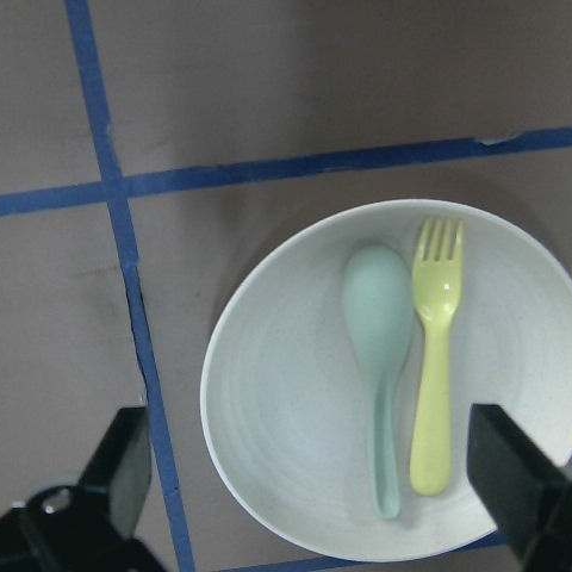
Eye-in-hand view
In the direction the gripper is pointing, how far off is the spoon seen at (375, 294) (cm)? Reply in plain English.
The gripper's remaining advance to be level with the spoon seen at (375, 294) is 11 cm.

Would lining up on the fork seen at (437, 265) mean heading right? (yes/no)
yes

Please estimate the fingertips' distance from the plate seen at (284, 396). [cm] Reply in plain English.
The gap between the jaw tips and the plate seen at (284, 396) is about 13 cm.

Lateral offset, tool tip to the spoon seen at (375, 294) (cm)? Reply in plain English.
The lateral offset of the spoon seen at (375, 294) from the gripper fingertips is 4 cm to the right.

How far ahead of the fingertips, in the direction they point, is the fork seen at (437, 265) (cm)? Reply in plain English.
Looking down the gripper's axis, the fingertips are behind the fork seen at (437, 265) by 11 cm.

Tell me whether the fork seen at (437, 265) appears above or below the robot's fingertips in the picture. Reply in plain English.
In the picture, the fork seen at (437, 265) is above the robot's fingertips.

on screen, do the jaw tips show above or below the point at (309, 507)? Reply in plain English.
The jaw tips appear above the point at (309, 507) in the picture.

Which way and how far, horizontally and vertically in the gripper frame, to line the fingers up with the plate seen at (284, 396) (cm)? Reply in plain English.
The in-plane displacement from the gripper axis to the plate seen at (284, 396) amounts to 1 cm to the left and 5 cm down.

